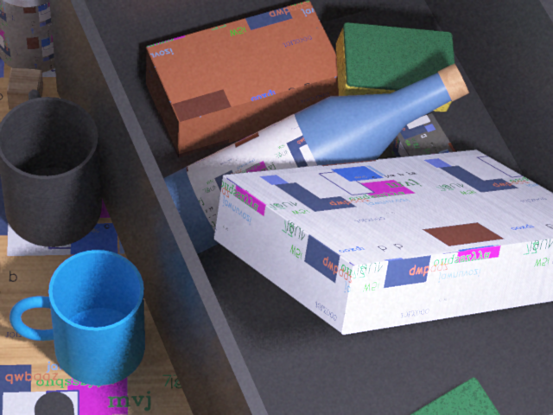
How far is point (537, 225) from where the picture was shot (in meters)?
1.662

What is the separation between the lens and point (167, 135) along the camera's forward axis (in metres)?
1.919

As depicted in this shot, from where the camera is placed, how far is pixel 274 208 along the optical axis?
5.281 feet

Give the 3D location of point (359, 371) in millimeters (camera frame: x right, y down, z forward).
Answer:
(74, 147, 1781)

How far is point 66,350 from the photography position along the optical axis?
1.733 metres

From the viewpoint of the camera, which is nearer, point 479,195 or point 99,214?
point 479,195

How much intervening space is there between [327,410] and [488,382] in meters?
0.149

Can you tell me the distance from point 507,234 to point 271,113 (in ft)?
1.155

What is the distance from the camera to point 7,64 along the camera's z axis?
1.957m

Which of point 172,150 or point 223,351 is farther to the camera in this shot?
point 172,150

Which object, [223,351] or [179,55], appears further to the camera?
[179,55]

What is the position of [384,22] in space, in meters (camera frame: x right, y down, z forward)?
(0.110, -0.187, 2.009)

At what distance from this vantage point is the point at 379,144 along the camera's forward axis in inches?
70.29

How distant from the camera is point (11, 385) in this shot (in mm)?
1762

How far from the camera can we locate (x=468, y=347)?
179.9 centimetres

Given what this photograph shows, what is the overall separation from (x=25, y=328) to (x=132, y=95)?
302mm

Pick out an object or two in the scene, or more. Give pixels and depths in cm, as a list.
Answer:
- cube (23, 85): 191.2 cm
- mug (48, 151): 186.9 cm

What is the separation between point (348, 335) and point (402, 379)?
0.214ft
